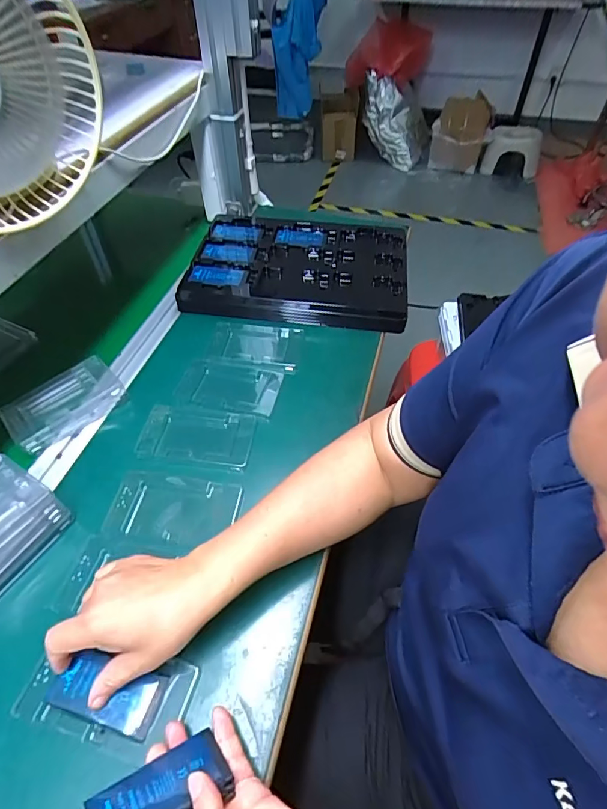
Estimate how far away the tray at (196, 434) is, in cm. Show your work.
Edges: (142, 431), (252, 443)
Physical size ≈ 13.0 cm
Apparent size = √((252 - 142)² + (443 - 431)²) = 111 px
Focal length ≈ 440 px
Distance from the camera = focal length × physical size / apparent size = 440 × 13.0 / 111 = 51.5 cm
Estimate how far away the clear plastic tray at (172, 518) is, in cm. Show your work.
Edges: (109, 508), (233, 522)
Physical size ≈ 12.9 cm
Apparent size = √((233 - 109)² + (522 - 508)²) = 125 px
Distance from the camera = focal length × physical size / apparent size = 440 × 12.9 / 125 = 45.4 cm
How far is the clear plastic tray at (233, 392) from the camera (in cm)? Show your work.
Edges: (172, 402), (294, 368)
Physical size ≈ 16.1 cm
Apparent size = √((294 - 172)² + (402 - 368)²) = 127 px
Distance from the camera = focal length × physical size / apparent size = 440 × 16.1 / 127 = 55.8 cm
